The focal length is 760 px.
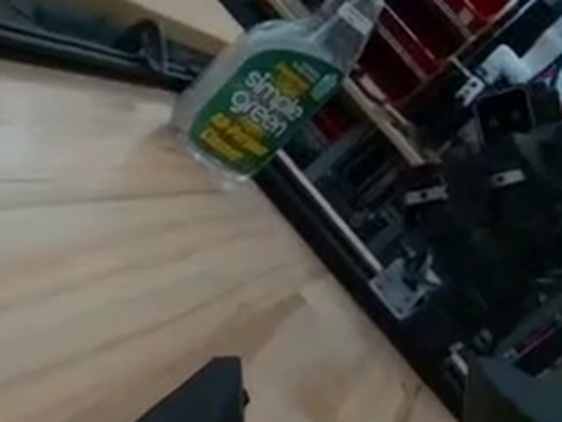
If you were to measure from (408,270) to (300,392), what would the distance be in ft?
1.323

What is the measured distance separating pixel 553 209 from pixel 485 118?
92mm

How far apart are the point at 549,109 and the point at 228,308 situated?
310mm

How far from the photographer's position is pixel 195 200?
664 mm

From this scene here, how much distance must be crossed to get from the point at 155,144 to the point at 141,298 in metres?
0.240

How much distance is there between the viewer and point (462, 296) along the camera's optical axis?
758 mm

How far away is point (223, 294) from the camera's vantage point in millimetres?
567

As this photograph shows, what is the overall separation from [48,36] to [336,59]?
25.5 centimetres

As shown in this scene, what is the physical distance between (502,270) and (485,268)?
16 millimetres

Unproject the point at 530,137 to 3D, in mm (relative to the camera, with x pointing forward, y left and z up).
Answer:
(566, -186, 54)

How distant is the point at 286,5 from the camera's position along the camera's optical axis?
10.330 feet

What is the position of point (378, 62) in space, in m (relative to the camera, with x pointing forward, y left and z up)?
(3.883, -0.494, 0.745)

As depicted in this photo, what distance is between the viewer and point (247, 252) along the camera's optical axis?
670 millimetres

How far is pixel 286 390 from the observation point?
1.738 feet

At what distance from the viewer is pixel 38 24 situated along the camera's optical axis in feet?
2.125

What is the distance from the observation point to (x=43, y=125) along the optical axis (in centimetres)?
54.0

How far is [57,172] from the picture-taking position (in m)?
0.509

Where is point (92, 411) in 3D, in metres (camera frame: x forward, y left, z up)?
(0.361, 0.091, -0.097)
